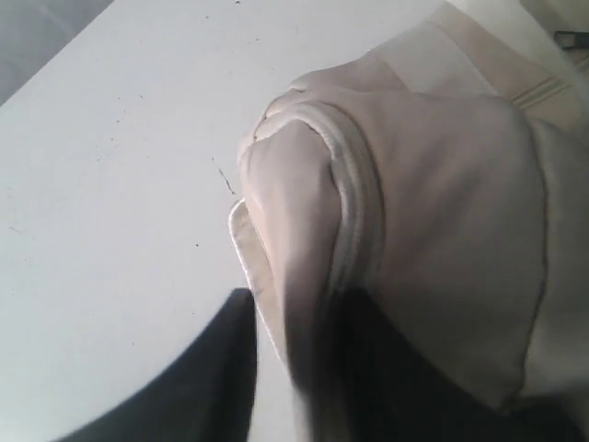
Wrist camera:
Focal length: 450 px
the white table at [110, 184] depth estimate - 0.433 metres
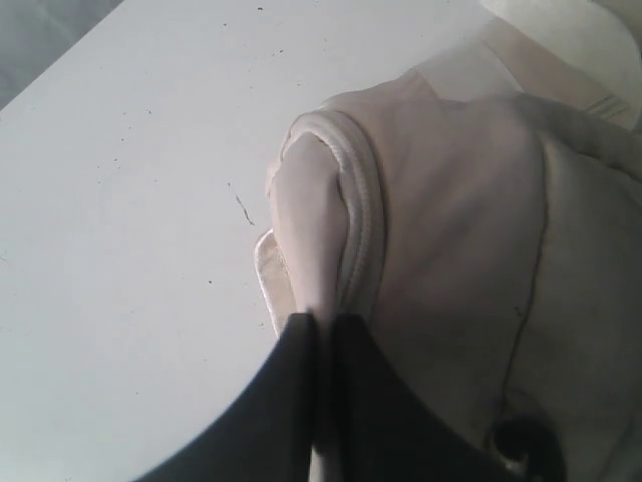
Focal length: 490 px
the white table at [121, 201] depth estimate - 0.417 metres
